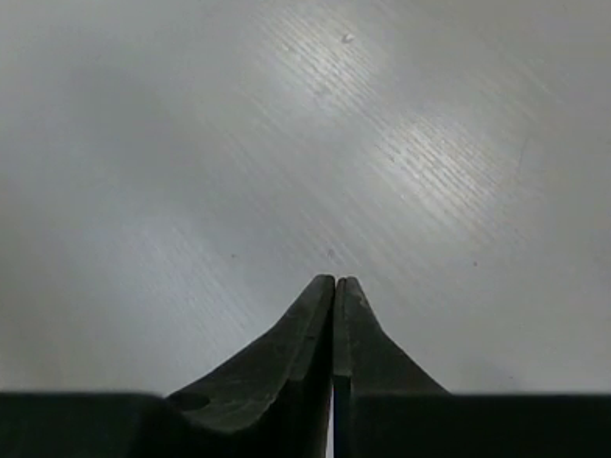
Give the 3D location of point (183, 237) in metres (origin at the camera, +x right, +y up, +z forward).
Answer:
(-0.063, -0.004, 0.326)

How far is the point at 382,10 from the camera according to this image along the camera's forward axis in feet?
0.981

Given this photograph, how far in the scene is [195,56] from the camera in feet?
1.105

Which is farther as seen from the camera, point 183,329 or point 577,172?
point 183,329

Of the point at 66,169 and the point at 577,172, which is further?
the point at 66,169

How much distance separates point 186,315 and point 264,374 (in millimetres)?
241

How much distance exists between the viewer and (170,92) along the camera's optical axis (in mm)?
340

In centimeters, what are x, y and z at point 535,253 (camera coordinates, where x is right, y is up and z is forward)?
(10.1, -1.1, 26.1)

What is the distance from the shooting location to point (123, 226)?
339 millimetres

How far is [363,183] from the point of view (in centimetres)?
29.4

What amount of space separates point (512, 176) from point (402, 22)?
94 millimetres

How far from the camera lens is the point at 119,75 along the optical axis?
1.161 feet

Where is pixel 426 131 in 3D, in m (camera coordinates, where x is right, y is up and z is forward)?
(0.057, 0.046, 0.285)

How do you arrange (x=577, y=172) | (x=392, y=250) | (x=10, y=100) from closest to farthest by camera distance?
(x=577, y=172), (x=392, y=250), (x=10, y=100)

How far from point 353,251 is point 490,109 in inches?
3.62

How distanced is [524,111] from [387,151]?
66 millimetres

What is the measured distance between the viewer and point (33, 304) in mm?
356

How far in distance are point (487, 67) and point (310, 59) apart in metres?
0.089

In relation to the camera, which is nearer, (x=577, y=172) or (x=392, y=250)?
(x=577, y=172)

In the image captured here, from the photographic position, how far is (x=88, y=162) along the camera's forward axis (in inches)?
13.95

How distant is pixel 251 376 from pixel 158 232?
0.255m

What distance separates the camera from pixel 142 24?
0.352 m

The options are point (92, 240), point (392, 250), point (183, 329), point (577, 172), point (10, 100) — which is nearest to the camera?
point (577, 172)
